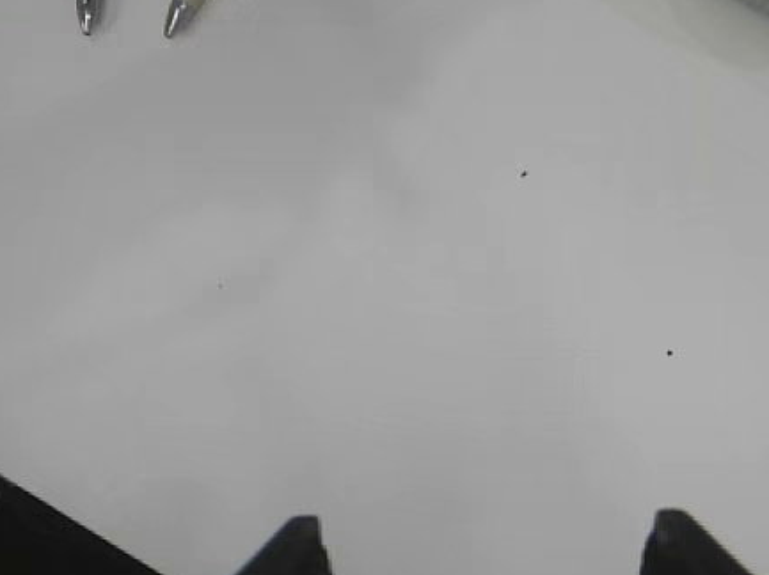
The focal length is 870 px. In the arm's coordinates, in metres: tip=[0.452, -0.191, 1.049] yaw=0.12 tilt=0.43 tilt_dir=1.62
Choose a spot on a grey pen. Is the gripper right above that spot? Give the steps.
Grey pen: at (86, 15)
Going straight down, the gripper lands at: (450, 412)
Error right in the picture ≈ -0.160 m
Error up in the picture ≈ 0.176 m
Picture right, in the arm's axes = (cos(yaw), sin(yaw)) = (cos(0.12), sin(0.12)) = (0.993, 0.120)
Picture up, in the arm's axes = (-sin(yaw), cos(yaw)) = (-0.120, 0.993)
Move = error right × picture right + error up × picture up = -0.160 × (0.993, 0.120) + 0.176 × (-0.120, 0.993) = (-0.180, 0.156) m
Target = tip + move = (0.452, -0.191) + (-0.180, 0.156) = (0.272, -0.035) m
Length of the move = √((-0.180)² + 0.156²) = 0.238 m
Lined up (within 0.02 m)? 0.238 ≥ 0.02, so no
